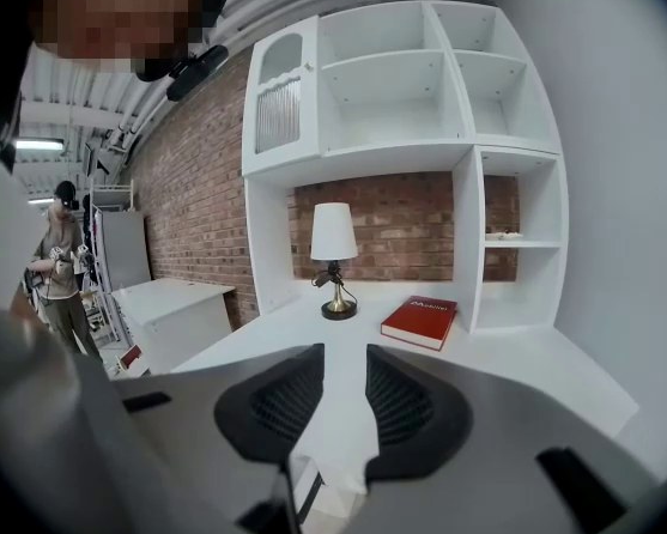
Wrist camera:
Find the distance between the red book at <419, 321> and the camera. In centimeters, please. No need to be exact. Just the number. 47
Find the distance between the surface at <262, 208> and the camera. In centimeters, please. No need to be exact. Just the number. 65
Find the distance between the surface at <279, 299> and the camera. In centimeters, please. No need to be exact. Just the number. 76
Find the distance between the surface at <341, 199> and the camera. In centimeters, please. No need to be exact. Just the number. 77
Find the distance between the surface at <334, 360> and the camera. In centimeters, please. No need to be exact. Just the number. 41
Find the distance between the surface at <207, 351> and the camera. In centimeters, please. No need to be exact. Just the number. 44
